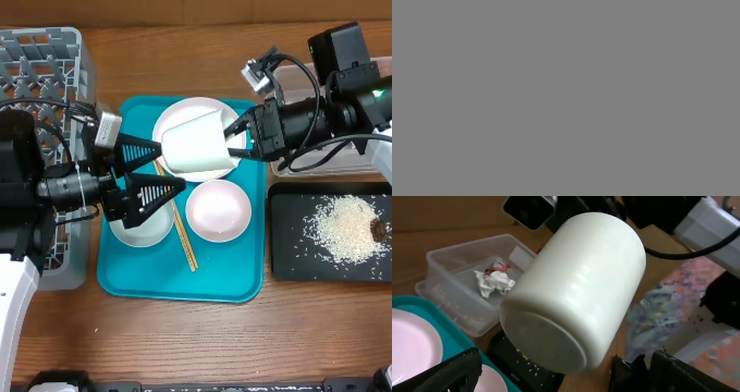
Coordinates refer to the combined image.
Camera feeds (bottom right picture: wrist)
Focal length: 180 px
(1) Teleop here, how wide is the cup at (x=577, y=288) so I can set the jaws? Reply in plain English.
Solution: About 6.0 centimeters, judging by the image.
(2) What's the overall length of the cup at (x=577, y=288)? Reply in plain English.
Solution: It comes to about 10.5 centimeters.
